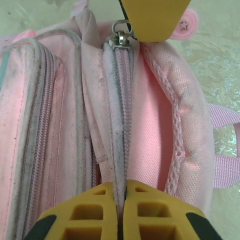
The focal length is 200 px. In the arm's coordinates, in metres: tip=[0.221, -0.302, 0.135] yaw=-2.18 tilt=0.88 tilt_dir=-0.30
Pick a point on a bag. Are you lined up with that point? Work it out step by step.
Bag: pixel (34, 125)
Where the gripper would land if it went straight down: (158, 192)
Offset right in the image ≈ -0.054 m
Offset up in the image ≈ 0.038 m
Image right, in the arm's axes = (cos(yaw), sin(yaw)) = (cos(-2.18), sin(-2.18)) = (-0.572, -0.820)
Image up, in the arm's axes = (-sin(yaw), cos(yaw)) = (0.820, -0.572)
Move = offset right × image right + offset up × image up = -0.054 × (-0.572, -0.820) + 0.038 × (0.820, -0.572) = (0.062, 0.023) m
Goal = tip + move = (0.221, -0.302) + (0.062, 0.023) = (0.283, -0.279) m
Length of the move = √(0.062² + 0.023²) = 0.066 m
Lined up (within 0.02 m)? 0.066 ≥ 0.02, so no
